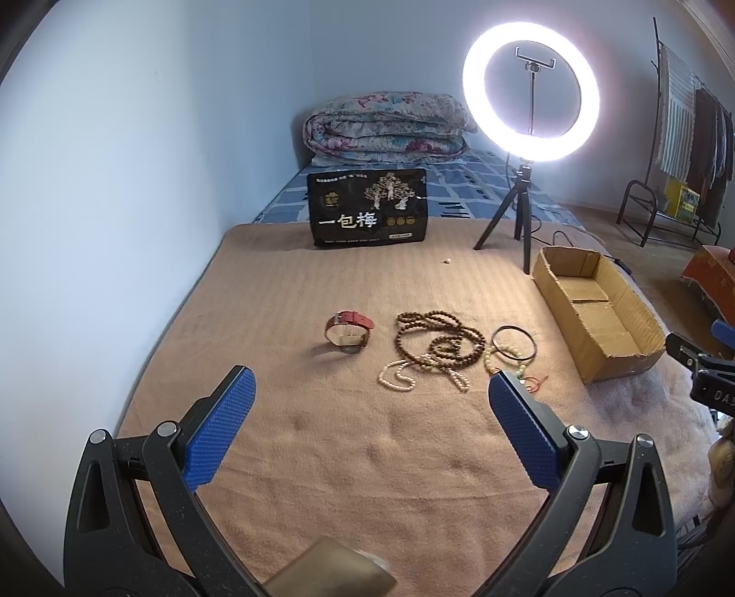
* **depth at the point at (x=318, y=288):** 18.3 inches
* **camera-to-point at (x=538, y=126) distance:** 14.4 inches
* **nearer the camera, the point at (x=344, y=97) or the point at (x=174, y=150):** the point at (x=174, y=150)
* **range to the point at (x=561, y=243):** 21.8 inches
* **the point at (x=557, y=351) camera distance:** 13.1 inches
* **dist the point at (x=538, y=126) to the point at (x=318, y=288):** 19.0 inches
